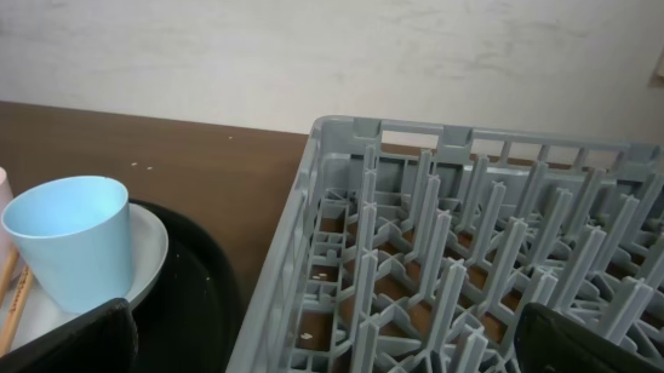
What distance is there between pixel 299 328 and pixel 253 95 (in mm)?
423

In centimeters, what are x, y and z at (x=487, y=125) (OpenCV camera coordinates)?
(23.5, -9.3, 59.8)

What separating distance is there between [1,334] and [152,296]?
98mm

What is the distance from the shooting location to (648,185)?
0.408 meters

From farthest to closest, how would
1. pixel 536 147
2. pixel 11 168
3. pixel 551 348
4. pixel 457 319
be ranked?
pixel 536 147
pixel 11 168
pixel 457 319
pixel 551 348

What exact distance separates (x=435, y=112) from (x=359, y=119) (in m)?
0.222

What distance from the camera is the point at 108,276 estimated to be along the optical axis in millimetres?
282

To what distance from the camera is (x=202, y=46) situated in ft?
1.944

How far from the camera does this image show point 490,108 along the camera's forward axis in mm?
584

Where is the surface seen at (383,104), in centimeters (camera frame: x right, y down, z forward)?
(7.8, -12.6, 60.2)

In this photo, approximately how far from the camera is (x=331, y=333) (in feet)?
0.934

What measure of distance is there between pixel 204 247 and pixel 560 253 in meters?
0.341

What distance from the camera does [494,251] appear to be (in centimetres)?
38.6

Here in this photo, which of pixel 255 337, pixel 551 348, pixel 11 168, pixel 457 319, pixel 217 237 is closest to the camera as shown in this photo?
pixel 551 348

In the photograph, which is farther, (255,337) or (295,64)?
(295,64)

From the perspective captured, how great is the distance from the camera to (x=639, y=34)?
0.511m

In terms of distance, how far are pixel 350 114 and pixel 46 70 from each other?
0.526 meters

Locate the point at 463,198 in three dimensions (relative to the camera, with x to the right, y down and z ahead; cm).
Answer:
(14.9, 1.3, 45.2)

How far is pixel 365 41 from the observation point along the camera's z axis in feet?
1.835

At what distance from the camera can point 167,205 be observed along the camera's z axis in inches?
17.32

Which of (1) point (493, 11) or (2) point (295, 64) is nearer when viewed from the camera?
(1) point (493, 11)

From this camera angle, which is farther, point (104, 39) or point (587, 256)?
point (104, 39)

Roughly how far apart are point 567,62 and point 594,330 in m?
0.390
